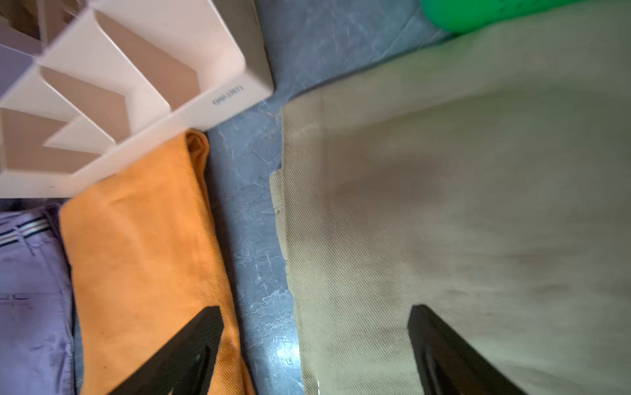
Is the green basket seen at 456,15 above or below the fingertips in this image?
above
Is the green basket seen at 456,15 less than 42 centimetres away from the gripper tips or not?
yep
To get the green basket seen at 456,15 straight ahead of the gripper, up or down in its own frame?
up
